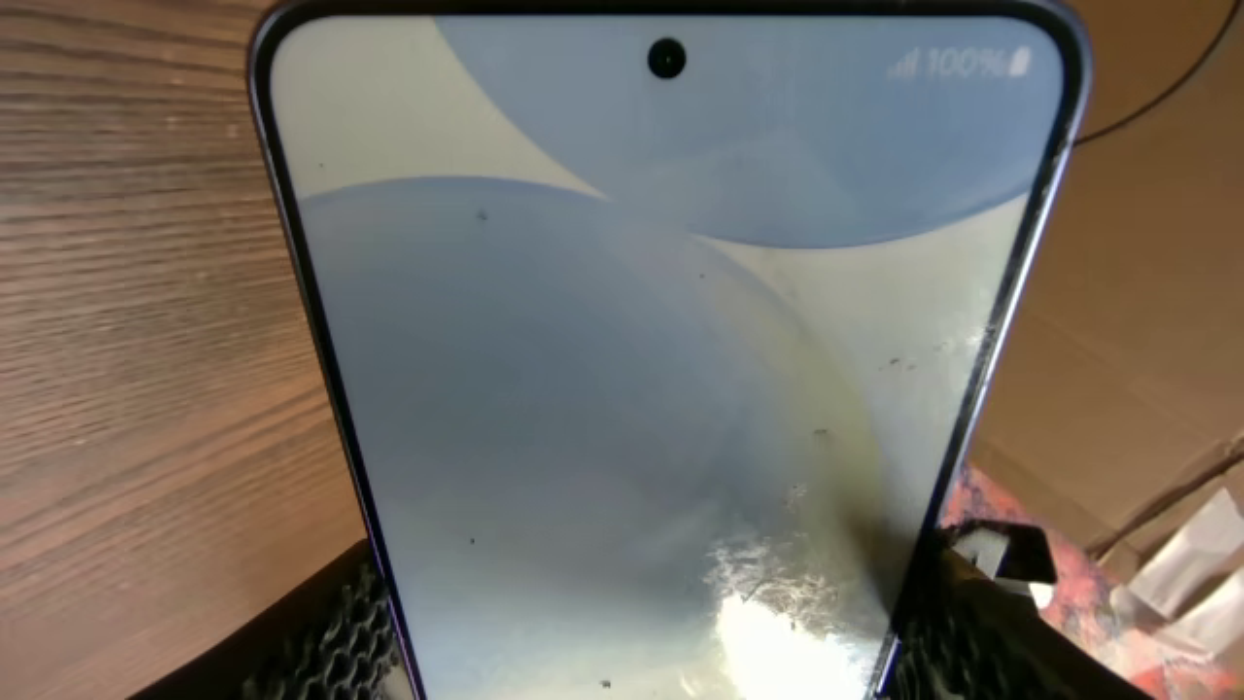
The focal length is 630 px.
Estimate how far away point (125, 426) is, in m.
0.187
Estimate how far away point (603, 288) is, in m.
0.066
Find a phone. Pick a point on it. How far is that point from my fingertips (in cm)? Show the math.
Where the fingertips would meet: at (617, 575), depth ≈ 9.5 cm
Phone: at (663, 214), depth ≈ 6.1 cm
Forward = object depth - fingertip depth = 6.1 - 9.5 = -3.4 cm
Right of the fingertips ≈ 0.5 cm
Down from the fingertips ≈ -4.7 cm
Total distance = √(forward² + right² + down²) = √((-3.4)² + 0.5² + (-4.7)²) = 5.8 cm
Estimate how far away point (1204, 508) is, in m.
0.722
